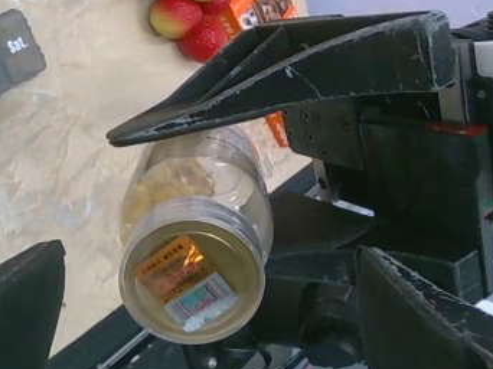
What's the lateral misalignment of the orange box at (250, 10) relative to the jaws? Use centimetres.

2.1 cm right

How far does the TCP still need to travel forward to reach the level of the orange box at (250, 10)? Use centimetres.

36.7 cm

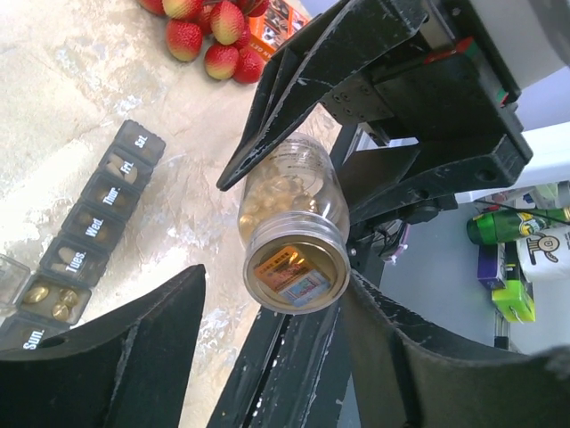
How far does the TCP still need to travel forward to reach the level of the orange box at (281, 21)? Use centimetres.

43.0 cm

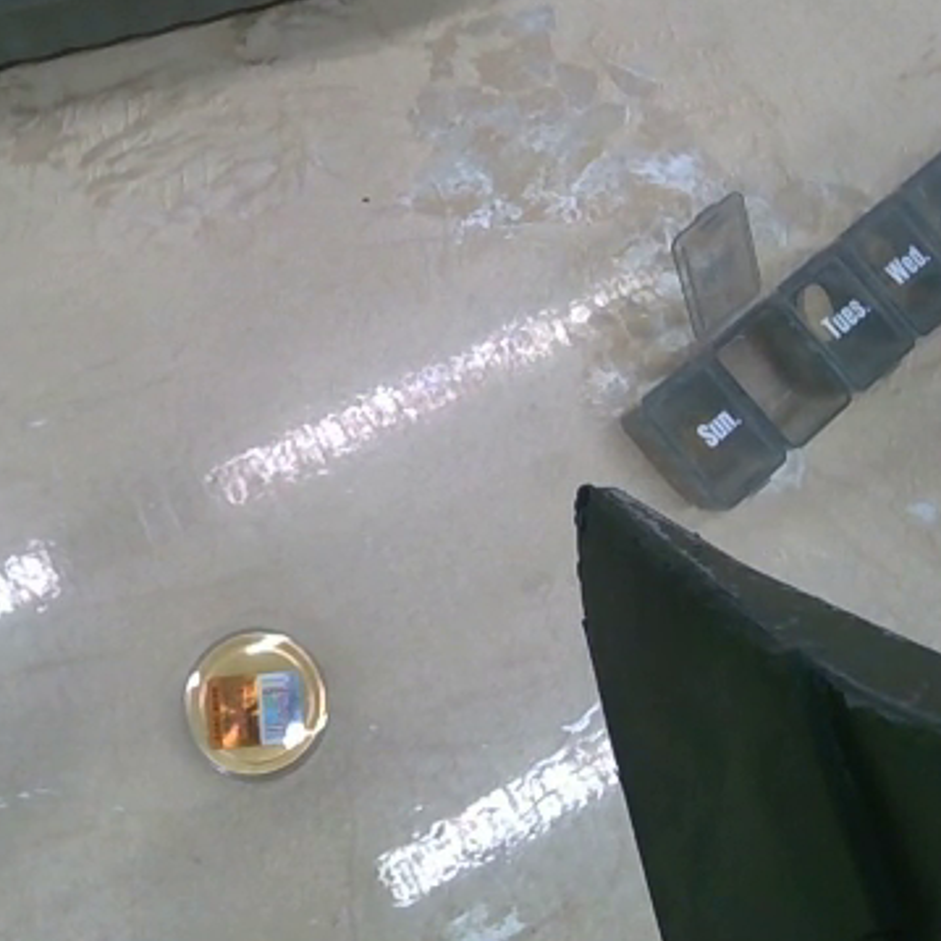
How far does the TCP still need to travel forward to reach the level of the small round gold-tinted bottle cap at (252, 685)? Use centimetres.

3.1 cm

